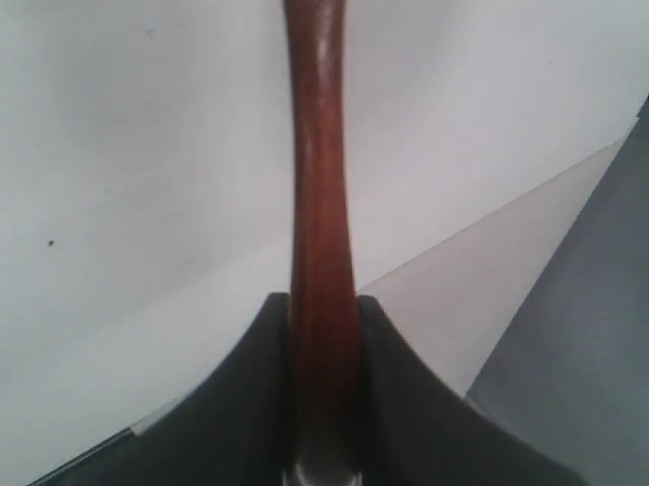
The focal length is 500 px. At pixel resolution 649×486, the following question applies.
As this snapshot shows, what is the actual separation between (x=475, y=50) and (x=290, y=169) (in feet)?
0.53

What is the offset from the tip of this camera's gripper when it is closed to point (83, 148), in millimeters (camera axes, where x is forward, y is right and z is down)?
(107, -107, -65)

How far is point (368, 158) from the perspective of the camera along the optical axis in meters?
0.36

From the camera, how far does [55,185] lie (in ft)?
0.76

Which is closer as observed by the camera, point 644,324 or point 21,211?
point 21,211

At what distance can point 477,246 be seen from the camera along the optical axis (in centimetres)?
60.5

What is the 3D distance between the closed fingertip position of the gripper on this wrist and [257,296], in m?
0.27

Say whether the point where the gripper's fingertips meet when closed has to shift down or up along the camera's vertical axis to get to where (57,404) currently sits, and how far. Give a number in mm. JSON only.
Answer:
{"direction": "down", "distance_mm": 87}

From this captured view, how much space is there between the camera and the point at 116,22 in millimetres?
201

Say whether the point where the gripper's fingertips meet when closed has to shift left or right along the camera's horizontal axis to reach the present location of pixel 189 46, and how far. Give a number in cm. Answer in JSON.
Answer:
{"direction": "left", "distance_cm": 6.0}

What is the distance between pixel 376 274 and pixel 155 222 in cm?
26.2

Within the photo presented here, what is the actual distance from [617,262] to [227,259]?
104.0 centimetres

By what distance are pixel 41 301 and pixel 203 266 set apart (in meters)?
0.09

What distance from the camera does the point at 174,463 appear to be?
0.203ft

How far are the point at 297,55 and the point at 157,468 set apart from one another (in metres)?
0.07

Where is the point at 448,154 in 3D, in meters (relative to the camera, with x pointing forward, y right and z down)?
(0.425, 0.107, -0.057)

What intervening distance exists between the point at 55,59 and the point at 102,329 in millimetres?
175

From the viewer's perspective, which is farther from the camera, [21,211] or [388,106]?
[388,106]

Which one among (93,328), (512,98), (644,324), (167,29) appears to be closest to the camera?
(167,29)

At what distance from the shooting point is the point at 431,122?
0.38 metres

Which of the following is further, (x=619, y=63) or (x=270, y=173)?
(x=619, y=63)

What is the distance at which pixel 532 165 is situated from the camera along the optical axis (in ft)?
1.80

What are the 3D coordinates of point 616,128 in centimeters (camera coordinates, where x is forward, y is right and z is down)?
(62.8, 36.4, -11.6)

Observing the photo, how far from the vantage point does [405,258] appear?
0.50 meters

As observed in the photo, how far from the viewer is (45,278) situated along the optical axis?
260 mm

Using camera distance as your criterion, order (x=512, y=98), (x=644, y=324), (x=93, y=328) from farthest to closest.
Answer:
(x=644, y=324) → (x=512, y=98) → (x=93, y=328)

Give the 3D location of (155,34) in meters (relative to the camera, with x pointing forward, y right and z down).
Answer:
(0.214, -0.071, -0.079)
